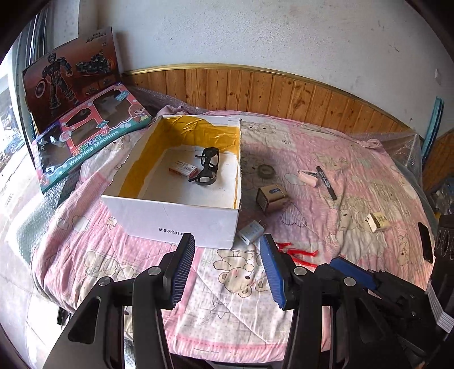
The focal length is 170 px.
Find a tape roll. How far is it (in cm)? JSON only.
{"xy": [266, 171], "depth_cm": 46.9}
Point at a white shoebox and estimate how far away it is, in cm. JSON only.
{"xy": [182, 218], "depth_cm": 24.8}
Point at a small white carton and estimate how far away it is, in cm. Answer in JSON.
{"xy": [183, 168], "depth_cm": 43.9}
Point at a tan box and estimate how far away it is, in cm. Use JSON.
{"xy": [271, 197], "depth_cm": 35.1}
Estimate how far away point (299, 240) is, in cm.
33.3
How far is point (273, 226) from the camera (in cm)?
35.5
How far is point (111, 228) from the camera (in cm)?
32.0
